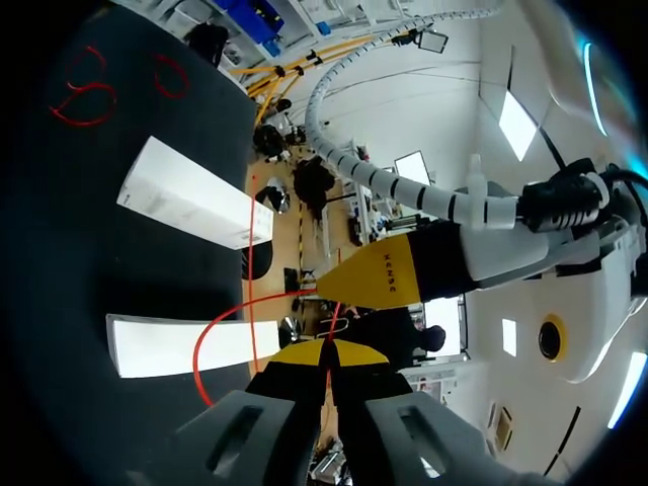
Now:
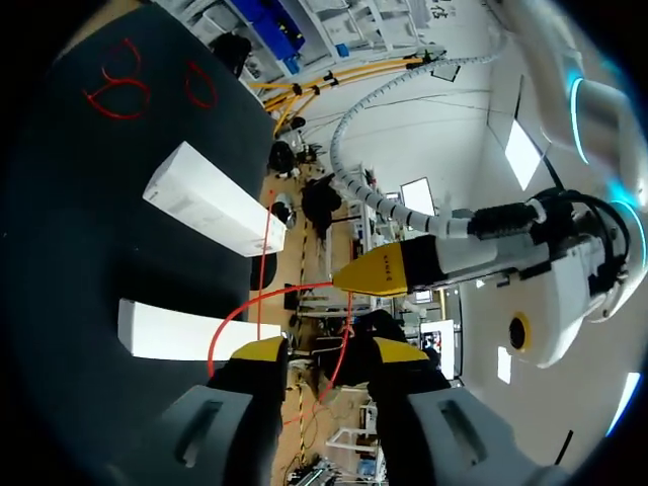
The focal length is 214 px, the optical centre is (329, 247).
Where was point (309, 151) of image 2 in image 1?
[298, 132]
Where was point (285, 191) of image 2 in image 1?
[275, 175]
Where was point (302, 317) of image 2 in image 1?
[304, 301]
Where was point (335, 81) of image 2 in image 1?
[319, 60]
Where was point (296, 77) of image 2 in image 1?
[277, 59]
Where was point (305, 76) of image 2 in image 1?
[287, 57]
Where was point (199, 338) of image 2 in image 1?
[189, 347]
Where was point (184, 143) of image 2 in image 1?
[151, 138]
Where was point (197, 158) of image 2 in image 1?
[168, 153]
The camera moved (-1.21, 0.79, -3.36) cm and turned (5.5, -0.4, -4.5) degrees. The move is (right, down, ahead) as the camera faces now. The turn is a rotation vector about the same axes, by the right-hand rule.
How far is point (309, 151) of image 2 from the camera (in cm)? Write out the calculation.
Match in image 1: (298, 132)
Lens distortion: too large to triangulate
Depth by eye ≈ 262.6 cm
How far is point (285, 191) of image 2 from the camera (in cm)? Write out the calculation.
Match in image 1: (275, 175)
Lens distortion: small
With the camera's turn undone = (275, 175) rotated by (-5.5, 0.4, 4.5) degrees = (283, 194)
Disparity in y = 194 - 191 = 3 px, too small to triangulate
Depth by eye ≈ 210.4 cm
